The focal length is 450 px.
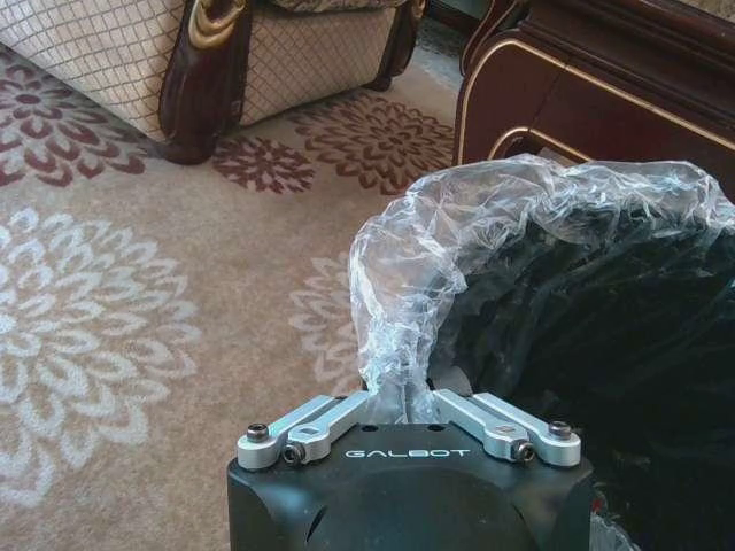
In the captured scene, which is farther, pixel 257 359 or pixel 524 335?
pixel 257 359

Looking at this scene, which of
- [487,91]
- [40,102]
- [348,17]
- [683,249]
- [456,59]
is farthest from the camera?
[456,59]

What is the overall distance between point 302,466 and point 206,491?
416 millimetres

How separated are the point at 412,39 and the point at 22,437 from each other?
137.3 cm

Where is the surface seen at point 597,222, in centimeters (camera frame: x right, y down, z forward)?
(10.6, -2.8, 21.0)

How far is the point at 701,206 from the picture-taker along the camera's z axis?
0.714 ft

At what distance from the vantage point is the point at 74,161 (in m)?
0.771

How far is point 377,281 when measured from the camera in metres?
0.177

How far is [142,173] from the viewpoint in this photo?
0.803 meters

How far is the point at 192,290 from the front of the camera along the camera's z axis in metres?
0.652

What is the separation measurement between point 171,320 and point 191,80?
1.323 feet

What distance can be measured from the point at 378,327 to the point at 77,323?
1.762 ft

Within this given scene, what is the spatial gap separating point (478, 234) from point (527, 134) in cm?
53.1

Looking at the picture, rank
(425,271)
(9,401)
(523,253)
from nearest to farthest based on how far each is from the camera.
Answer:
(425,271) < (523,253) < (9,401)

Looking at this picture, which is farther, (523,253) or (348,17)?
(348,17)

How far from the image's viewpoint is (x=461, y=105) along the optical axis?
68.8cm

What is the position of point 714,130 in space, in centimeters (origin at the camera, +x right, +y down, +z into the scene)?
(41.4, -18.2, 53.8)

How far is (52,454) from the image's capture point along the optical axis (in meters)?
0.454

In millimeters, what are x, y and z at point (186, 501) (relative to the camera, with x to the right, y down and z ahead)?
(-187, 224, 460)

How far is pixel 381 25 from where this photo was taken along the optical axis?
1.203 metres

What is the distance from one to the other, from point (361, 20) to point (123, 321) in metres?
0.907

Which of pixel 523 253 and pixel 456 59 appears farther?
pixel 456 59

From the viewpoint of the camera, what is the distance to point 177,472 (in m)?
0.476
